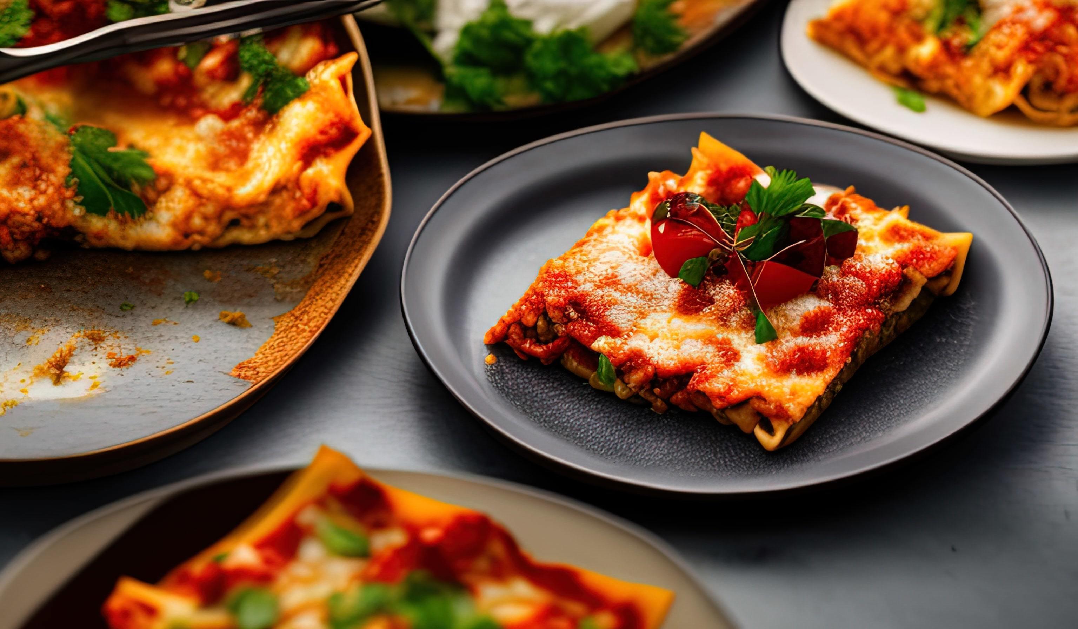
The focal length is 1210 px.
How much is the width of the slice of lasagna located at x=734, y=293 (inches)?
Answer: Somewhere near 4.6 inches.
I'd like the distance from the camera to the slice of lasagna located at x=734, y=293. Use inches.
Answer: It's 17.5 inches away.
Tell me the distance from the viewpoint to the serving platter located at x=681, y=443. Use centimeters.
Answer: 42.3 centimeters.
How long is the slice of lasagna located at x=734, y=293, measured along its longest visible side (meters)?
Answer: Somewhere around 0.176 meters.
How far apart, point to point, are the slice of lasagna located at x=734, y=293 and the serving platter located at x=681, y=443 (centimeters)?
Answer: About 6.1 centimeters.
